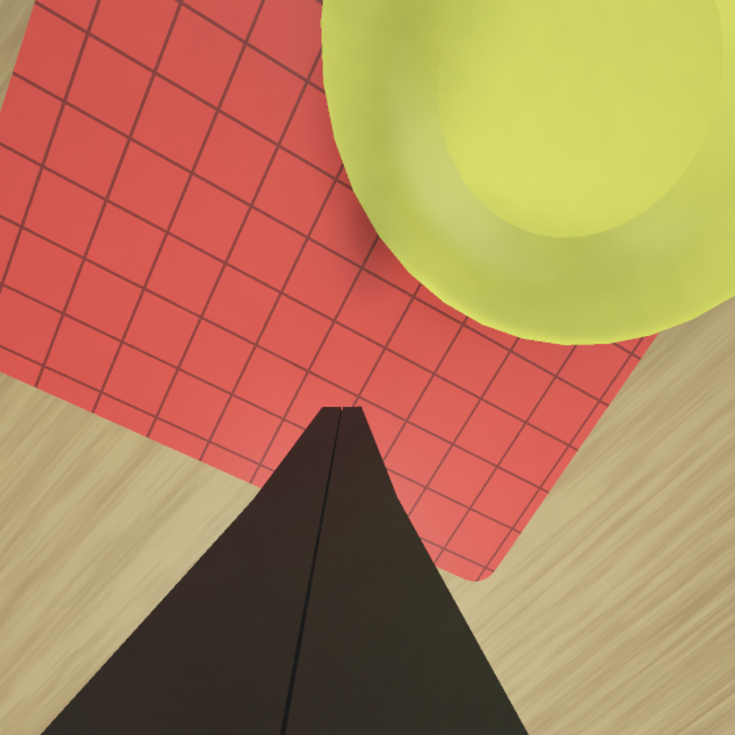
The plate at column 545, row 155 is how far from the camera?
5.8 inches
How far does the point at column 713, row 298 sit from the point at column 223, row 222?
7.7 inches
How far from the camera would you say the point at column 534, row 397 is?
6.8 inches
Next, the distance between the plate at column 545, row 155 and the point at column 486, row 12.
2.2 inches
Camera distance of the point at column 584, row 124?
5.7 inches
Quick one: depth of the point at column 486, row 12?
5.3 inches
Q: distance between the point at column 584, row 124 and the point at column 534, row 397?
4.5 inches
